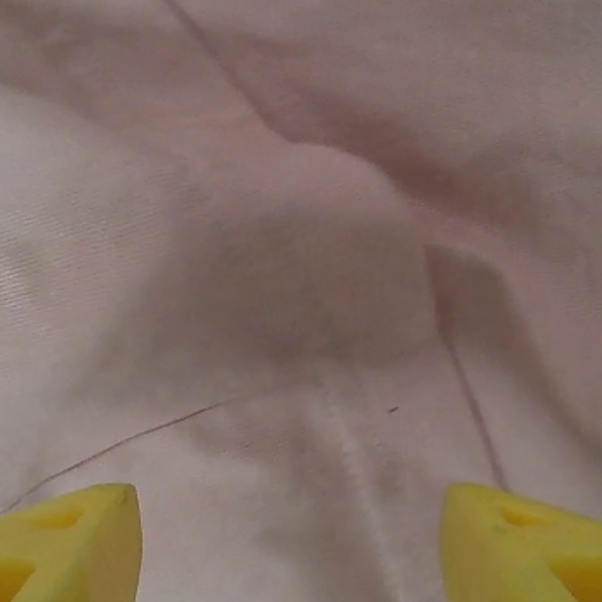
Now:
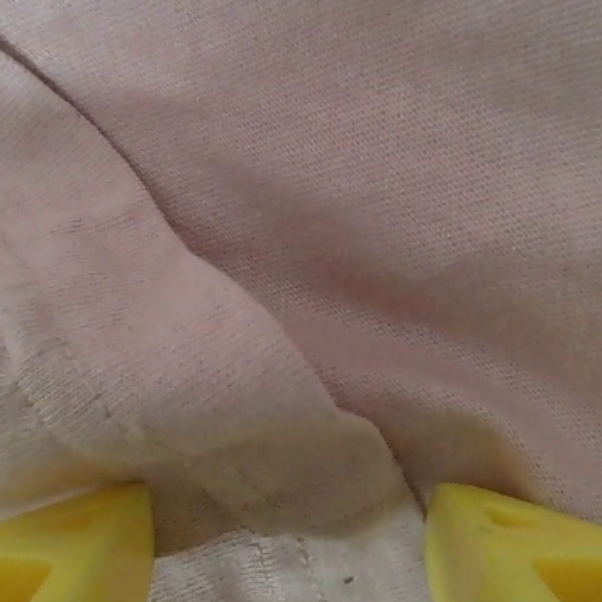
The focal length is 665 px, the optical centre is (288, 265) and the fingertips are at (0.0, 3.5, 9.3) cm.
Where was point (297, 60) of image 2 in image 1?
[371, 12]
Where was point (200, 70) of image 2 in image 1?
[303, 19]
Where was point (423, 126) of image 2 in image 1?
[456, 60]
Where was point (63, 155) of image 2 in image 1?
[194, 81]
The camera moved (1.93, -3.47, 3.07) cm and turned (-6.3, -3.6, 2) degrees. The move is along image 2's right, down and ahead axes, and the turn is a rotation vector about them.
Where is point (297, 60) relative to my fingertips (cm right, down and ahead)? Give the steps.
In image 1: (371, 12)
Lens distortion: small
Without the rotation = (371, 12) rotated by (6.3, 3.6, -2) degrees = (408, -82)
Disparity in y = -82 - 60 = -142 px
Pixels from centre = -82 - 265 = -347 px
Depth = (focal length * move down - pixels from centre * move ahead) / disparity = (665 * (-3.47) - (-347) * 3.07) / (-142) = (-2307.55 - (-1065.29)) / (-142) = -1242.26 / (-142) = 8.7 cm
Right of the camera = (x - centre x) * depth / focal length = (297 - 288) * 8.7 / 665 = 0.1 cm
Down from the camera = (y - centre y) * depth / focal length = (60 - 265) * 8.7 / 665 = -2.7 cm
Offset = (right, down, depth) - fingertips = (0.1, -2.7, 8.7) - (0.0, 3.5, 9.3) = (0.1, -6.2, -0.6) cm
Between the fingers? no
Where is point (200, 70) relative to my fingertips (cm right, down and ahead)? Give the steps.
In image 1: (303, 19)
Lens distortion: small
Without the rotation = (303, 19) rotated by (6.3, 3.6, -2) degrees = (336, -70)
Disparity in y = -70 - 70 = -140 px
Pixels from centre = -70 - 265 = -335 px
Depth = (focal length * move down - pixels from centre * move ahead) / disparity = (665 * (-3.47) - (-335) * 3.07) / (-140) = (-2307.55 - (-1028.45)) / (-140) = -1279.1 / (-140) = 9.1 cm
Right of the camera = (x - centre x) * depth / focal length = (200 - 288) * 9.1 / 665 = -1.2 cm
Down from the camera = (y - centre y) * depth / focal length = (70 - 265) * 9.1 / 665 = -2.7 cm
Offset = (right, down, depth) - fingertips = (-1.2, -2.7, 9.1) - (0.0, 3.5, 9.3) = (-1.2, -6.2, -0.2) cm
Between the fingers? no
